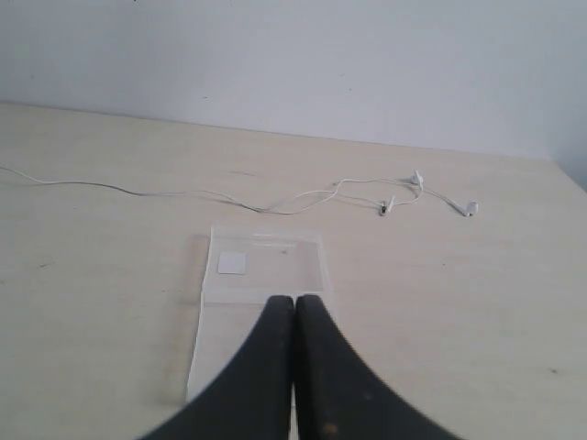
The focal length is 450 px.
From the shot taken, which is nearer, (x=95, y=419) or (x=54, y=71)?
(x=95, y=419)

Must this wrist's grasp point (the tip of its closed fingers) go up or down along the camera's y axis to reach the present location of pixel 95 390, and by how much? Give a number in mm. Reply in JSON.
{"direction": "down", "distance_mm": 92}

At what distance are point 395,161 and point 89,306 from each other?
45.3 cm

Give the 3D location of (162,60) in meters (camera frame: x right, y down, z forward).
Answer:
(-0.179, -0.198, 0.630)

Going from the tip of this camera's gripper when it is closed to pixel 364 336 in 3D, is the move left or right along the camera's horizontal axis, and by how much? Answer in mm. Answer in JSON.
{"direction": "right", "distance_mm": 58}

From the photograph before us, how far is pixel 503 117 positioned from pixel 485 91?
5.8 centimetres

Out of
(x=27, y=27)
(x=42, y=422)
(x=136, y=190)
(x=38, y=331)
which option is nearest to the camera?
(x=42, y=422)

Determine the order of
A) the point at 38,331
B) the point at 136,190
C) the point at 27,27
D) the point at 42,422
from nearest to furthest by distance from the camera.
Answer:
the point at 42,422 < the point at 38,331 < the point at 136,190 < the point at 27,27

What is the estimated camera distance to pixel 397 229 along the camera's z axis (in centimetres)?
51.3

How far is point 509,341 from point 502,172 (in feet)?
1.14

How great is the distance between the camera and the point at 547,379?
35.9 cm

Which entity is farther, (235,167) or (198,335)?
(235,167)

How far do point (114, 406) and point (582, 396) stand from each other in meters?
0.34

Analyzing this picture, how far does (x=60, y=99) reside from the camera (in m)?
0.67

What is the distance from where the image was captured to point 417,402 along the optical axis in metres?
0.33

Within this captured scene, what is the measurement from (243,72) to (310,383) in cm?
60.6

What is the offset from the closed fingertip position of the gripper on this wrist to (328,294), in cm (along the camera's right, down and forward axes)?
(3.1, 4.8, 28.8)

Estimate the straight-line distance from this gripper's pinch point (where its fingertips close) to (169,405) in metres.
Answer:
0.23

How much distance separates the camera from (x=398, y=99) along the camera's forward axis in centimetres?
66.7

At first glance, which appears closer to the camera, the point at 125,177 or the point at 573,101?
the point at 125,177

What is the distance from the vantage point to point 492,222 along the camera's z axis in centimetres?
55.0

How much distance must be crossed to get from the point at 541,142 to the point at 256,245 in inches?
20.40

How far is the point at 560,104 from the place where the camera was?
0.68 metres

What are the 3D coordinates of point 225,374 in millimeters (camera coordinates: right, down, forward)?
(-12, 30, 79)

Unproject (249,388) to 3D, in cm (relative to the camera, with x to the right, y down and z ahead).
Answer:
(-0.7, 3.0, 7.4)

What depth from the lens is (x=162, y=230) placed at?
461 millimetres

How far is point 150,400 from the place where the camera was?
1.002ft
